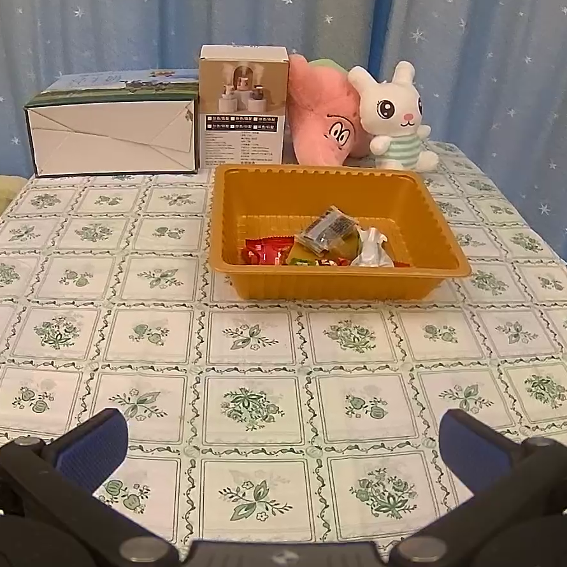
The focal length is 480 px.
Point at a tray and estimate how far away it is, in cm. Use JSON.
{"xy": [339, 281], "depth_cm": 48.1}
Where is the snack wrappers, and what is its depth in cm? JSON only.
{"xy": [325, 246], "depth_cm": 55.0}
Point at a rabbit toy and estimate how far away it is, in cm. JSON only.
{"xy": [395, 118], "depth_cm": 67.7}
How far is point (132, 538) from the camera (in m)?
0.06
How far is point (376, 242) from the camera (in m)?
0.56
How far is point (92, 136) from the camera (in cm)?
65.3
